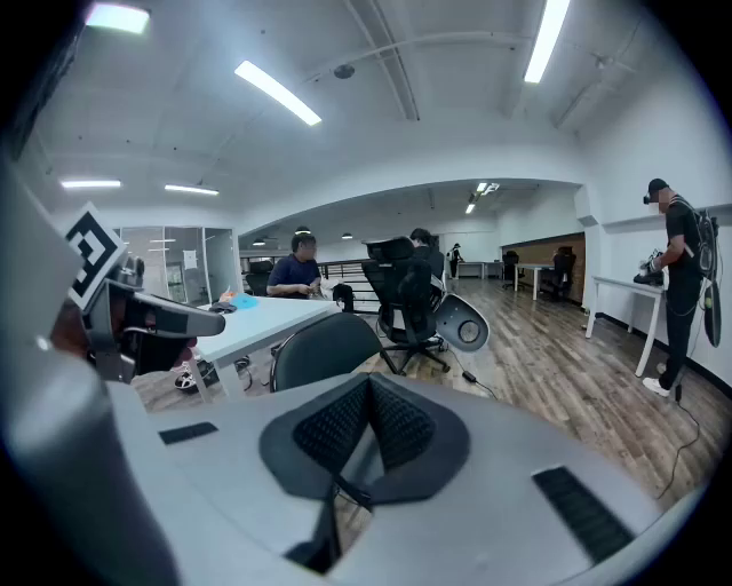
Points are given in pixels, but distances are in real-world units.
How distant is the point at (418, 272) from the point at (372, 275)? 33.8 centimeters
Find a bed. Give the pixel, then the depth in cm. This image doesn't seem to have a bed in it.
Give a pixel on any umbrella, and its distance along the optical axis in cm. I can't see the umbrella here.
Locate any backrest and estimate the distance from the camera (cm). (326, 347), 46.4 centimeters
